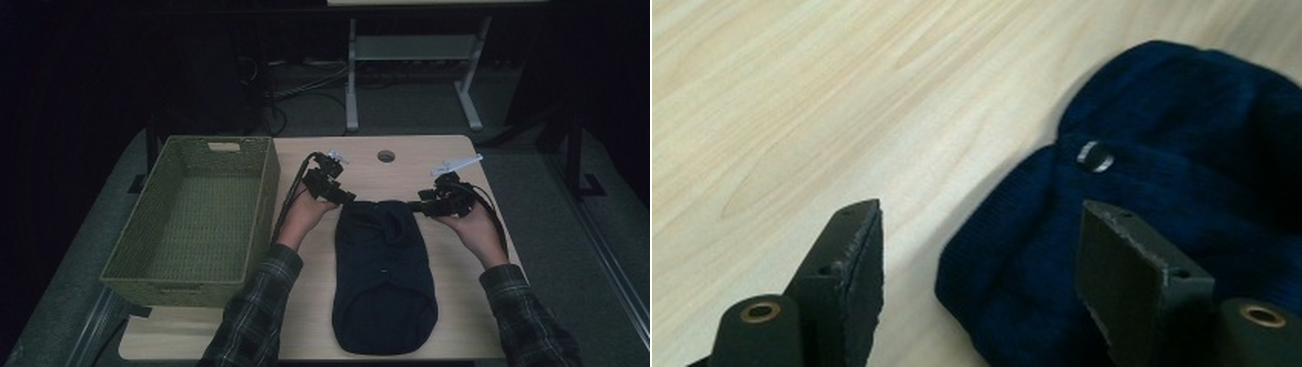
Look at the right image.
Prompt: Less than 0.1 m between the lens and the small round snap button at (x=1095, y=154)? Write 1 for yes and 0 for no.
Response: 0

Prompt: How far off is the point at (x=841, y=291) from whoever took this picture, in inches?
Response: 2.7 in

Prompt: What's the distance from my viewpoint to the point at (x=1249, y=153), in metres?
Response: 0.181 m

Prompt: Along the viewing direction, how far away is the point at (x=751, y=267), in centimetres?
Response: 15.9 cm

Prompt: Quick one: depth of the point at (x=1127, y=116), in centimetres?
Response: 19.4 cm

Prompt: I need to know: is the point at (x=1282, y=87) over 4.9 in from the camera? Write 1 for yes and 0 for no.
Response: 1

